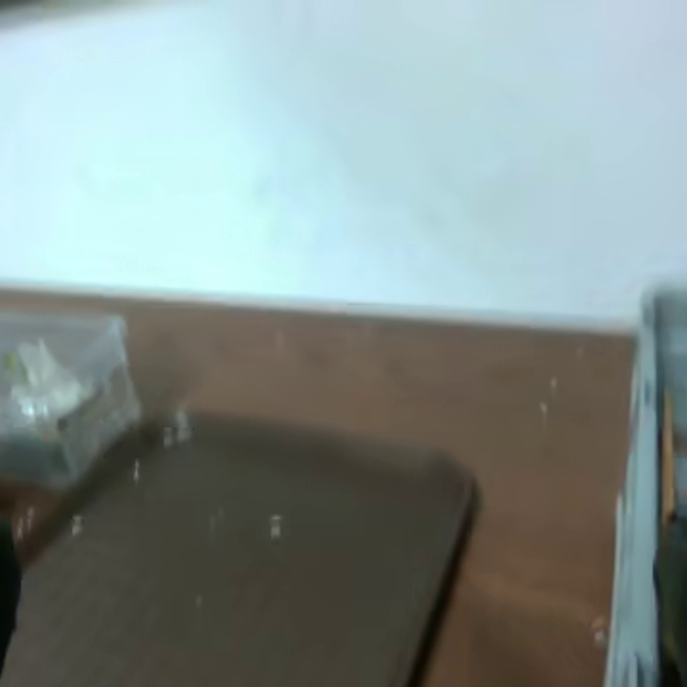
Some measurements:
Estimate the distance between the fingertips and the brown tray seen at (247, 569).
1) 34.3 centimeters
2) 65.1 centimeters
3) 9.5 centimeters
4) 18.0 centimeters
1
